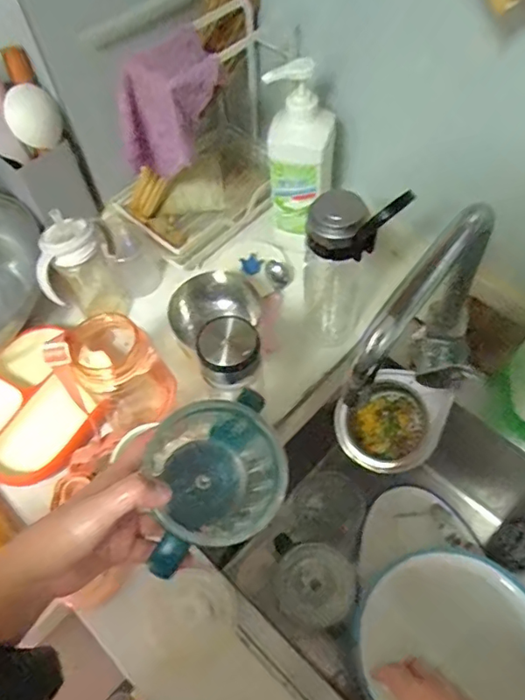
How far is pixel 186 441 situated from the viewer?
1.455 ft

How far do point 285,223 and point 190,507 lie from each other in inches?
19.16

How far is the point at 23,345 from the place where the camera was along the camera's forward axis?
74.7cm

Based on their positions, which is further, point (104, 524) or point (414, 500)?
point (414, 500)

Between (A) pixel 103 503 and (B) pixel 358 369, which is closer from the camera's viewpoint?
(A) pixel 103 503

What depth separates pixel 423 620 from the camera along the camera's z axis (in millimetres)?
698

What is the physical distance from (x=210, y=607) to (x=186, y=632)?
33 millimetres

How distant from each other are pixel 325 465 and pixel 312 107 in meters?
0.507

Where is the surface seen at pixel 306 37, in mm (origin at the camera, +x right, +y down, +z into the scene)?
(58, -409, 700)

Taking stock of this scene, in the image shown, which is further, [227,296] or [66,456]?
[227,296]

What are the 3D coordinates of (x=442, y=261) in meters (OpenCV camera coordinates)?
(0.136, -0.067, 0.405)

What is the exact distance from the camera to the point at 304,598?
680 mm

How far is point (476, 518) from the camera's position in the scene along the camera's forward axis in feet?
2.785

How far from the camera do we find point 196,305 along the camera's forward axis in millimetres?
708

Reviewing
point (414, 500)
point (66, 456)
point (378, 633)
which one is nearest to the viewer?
point (66, 456)

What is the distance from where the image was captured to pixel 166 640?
55.6 centimetres

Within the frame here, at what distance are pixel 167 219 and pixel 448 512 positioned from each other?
2.025 ft

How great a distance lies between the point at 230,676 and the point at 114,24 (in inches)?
36.02

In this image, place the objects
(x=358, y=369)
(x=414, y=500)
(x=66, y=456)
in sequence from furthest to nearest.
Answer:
(x=414, y=500) > (x=66, y=456) > (x=358, y=369)

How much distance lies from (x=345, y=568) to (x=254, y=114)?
2.234 ft

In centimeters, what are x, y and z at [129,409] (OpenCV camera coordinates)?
(-14.0, 6.3, 56.4)

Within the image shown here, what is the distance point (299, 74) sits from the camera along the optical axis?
24.25 inches

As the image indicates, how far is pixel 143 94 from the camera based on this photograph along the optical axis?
59.8 cm
